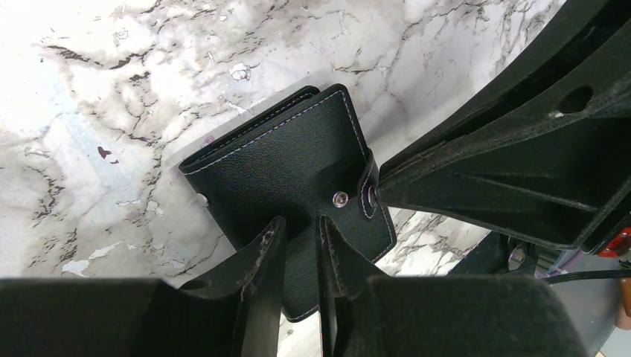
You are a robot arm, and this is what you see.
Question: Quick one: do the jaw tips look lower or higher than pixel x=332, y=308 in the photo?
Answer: Higher.

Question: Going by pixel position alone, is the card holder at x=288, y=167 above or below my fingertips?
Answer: Above.

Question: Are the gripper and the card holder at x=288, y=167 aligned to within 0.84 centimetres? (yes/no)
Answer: No.

